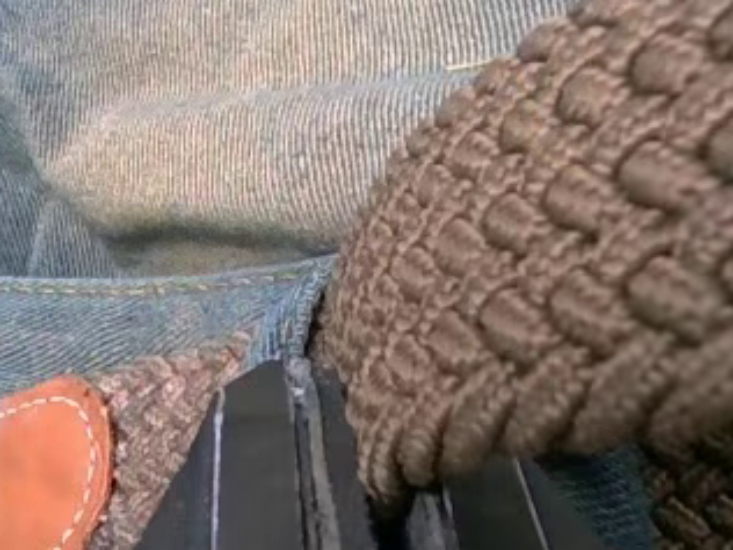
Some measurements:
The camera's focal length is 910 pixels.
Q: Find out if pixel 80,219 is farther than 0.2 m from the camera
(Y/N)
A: N
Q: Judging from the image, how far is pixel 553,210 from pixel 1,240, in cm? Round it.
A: 11 cm
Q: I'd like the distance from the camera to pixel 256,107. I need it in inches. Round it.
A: 5 in
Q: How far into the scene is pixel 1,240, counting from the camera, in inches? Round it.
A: 6 in
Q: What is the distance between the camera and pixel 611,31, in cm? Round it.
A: 7 cm
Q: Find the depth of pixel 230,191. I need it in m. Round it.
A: 0.12 m
